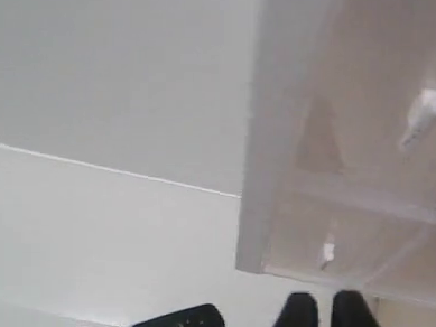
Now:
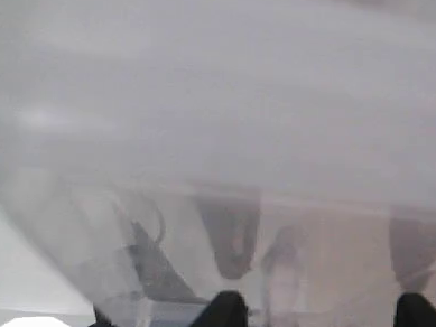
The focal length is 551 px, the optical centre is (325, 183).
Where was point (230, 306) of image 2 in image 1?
on the gripper
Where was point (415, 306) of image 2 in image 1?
on the gripper
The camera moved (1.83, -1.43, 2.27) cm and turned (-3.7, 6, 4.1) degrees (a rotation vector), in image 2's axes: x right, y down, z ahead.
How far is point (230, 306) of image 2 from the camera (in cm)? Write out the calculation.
Same point in image 1: it moves with the camera, so can't triangulate
Estimated depth ≈ 10.7 cm
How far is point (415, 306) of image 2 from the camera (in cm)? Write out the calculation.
Same point in image 1: it moves with the camera, so can't triangulate
Estimated depth ≈ 10.8 cm
